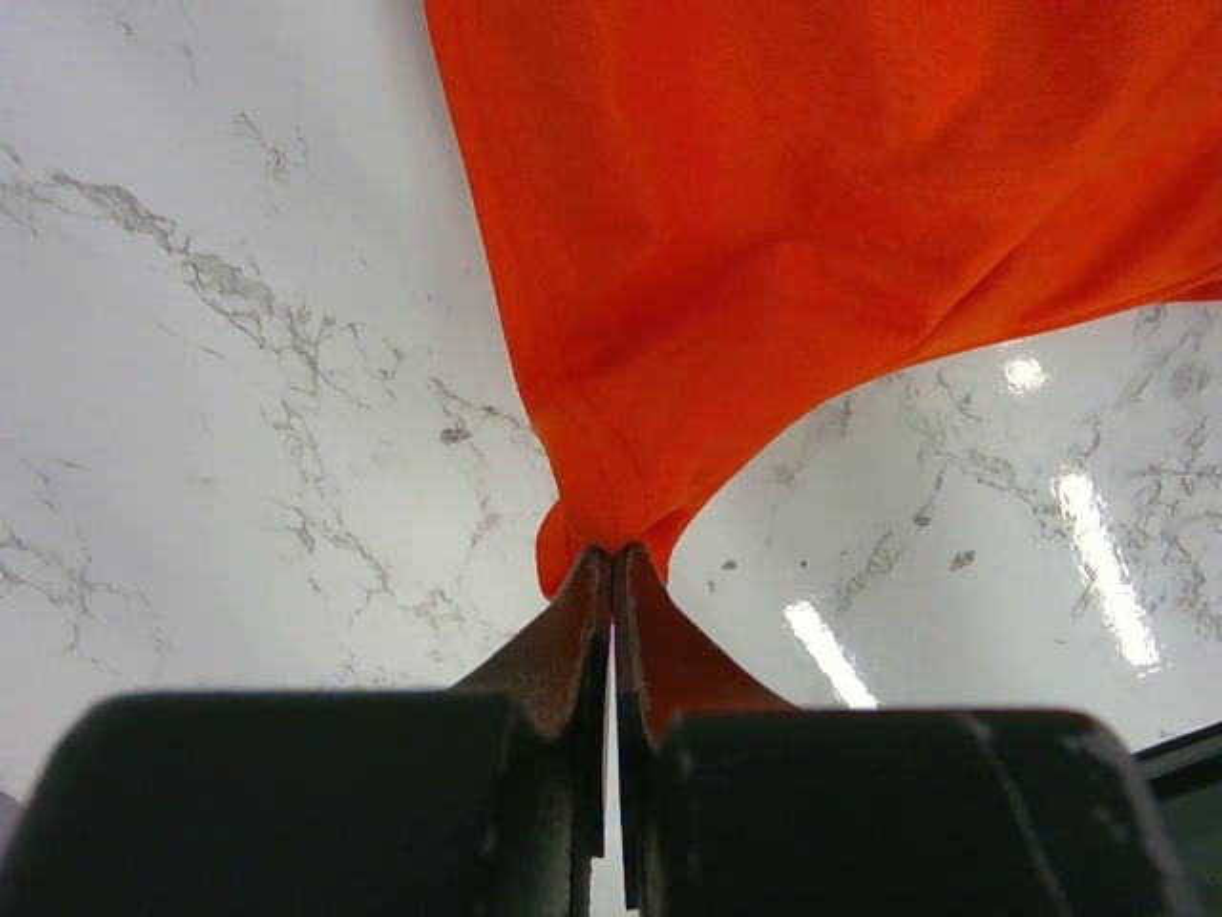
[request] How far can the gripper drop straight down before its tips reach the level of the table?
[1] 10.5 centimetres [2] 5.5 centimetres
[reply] 1
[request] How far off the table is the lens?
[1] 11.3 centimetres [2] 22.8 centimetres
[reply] 2
